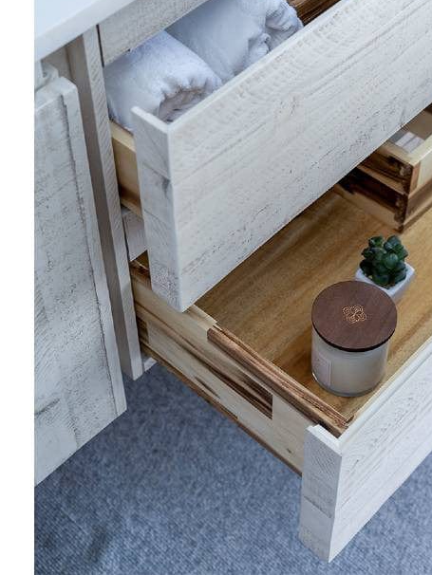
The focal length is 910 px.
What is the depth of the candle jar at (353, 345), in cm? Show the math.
Edge pixels: (353, 279), (353, 397)
Real span ≈ 11.1 cm
Apparent span = 397 - 279 = 118 px
Depth = focal length · real span / apparent span = 910 · 11.1 / 118 = 85.6 cm
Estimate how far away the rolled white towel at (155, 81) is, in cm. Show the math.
Edge pixels: (109, 117), (196, 54)
Real span ≈ 9.5 cm
Apparent span = √((196 - 109)² + (117 - 54)²) = 107 px
Depth = focal length · real span / apparent span = 910 · 9.5 / 107 = 80.8 cm
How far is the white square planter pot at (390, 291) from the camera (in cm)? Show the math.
Edge pixels: (354, 277), (413, 277)
Real span ≈ 6.5 cm
Apparent span = 413 - 354 = 59 px
Depth = focal length · real span / apparent span = 910 · 6.5 / 59 = 100.3 cm
